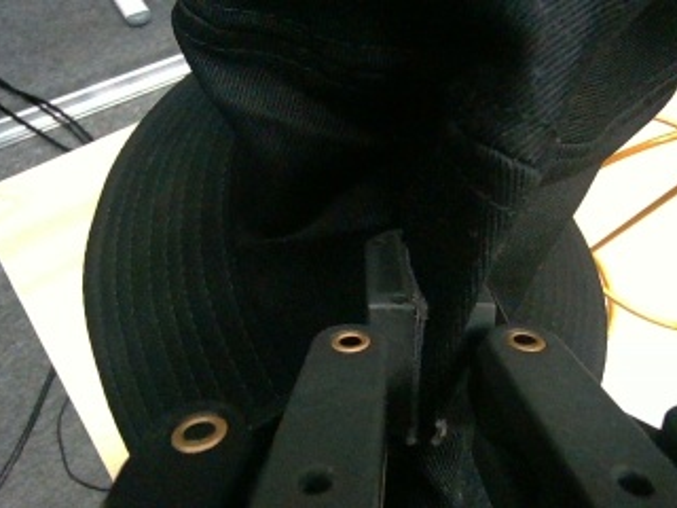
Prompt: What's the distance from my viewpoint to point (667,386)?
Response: Roughly 16 inches.

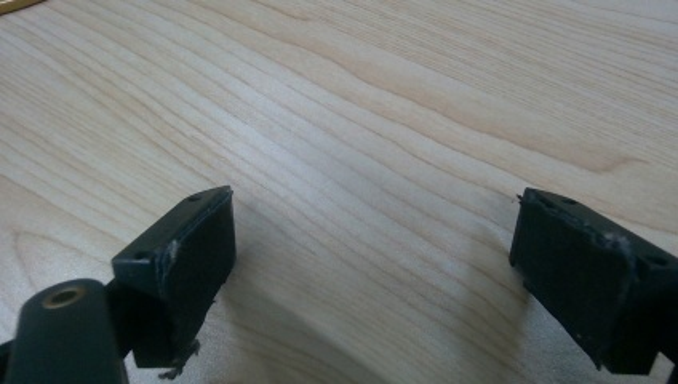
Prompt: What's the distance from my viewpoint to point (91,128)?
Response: Roughly 5 inches.

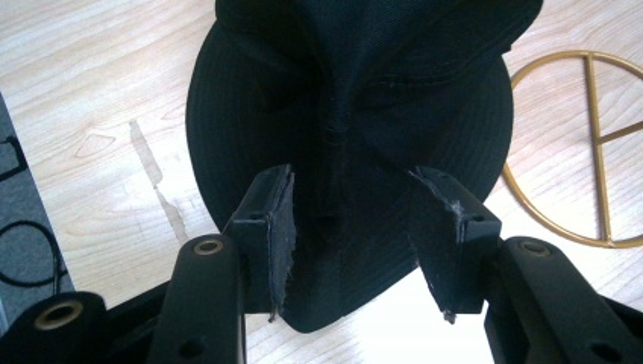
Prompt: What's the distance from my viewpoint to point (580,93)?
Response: Roughly 11 inches.

